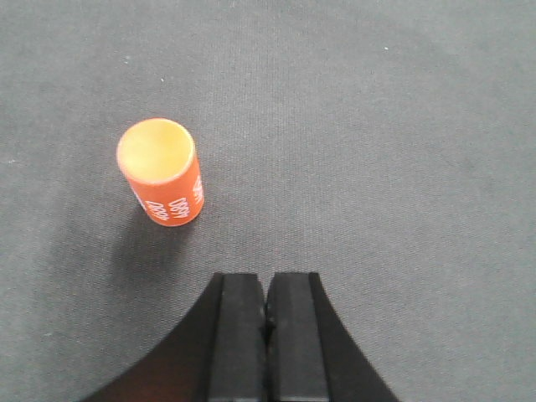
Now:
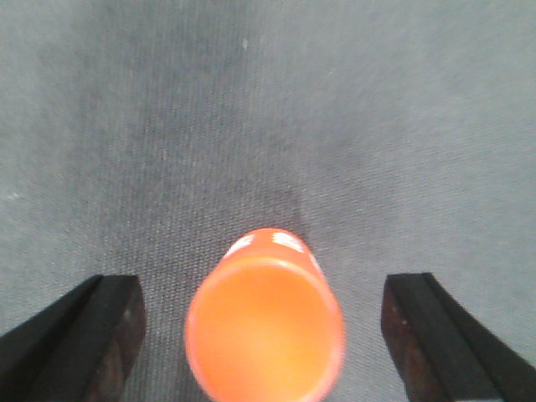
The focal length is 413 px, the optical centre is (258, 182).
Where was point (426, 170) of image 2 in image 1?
[265, 131]
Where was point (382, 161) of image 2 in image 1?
[241, 127]
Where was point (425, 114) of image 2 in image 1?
[262, 105]
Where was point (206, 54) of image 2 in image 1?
[144, 80]
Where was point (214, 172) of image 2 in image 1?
hidden
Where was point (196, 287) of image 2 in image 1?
[131, 199]
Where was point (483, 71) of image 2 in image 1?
[290, 87]
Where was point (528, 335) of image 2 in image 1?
[329, 212]
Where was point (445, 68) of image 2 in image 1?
[271, 85]
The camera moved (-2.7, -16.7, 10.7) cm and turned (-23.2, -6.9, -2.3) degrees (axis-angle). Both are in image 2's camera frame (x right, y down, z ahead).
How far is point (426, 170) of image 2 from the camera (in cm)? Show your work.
Match in image 1: (265, 131)
Lens distortion: small
With the camera's turn undone = (265, 131) rotated by (23.2, 6.9, 2.3) degrees = (327, -59)
Parallax in y = -59 - 170 = -229 px
Pixels from centre = -59 - 182 = -241 px
Depth = (focal length × move down - pixels from centre × move ahead) / parallax = (413 × (-16.7) - (-241) × 10.7) / (-229) = (-6897.1 - (-2578.7)) / (-229) = -4318.4 / (-229) = 18.9 cm
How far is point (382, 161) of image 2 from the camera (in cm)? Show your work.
Match in image 1: (241, 127)
Lens distortion: small
With the camera's turn undone = (241, 127) rotated by (23.2, 6.9, 2.3) degrees = (299, -64)
Parallax in y = -64 - 161 = -225 px
Pixels from centre = -64 - 182 = -246 px
Depth = (focal length × move down - pixels from centre × move ahead) / parallax = (413 × (-16.7) - (-246) × 10.7) / (-225) = (-6897.1 - (-2632.2)) / (-225) = -4264.9 / (-225) = 19.0 cm
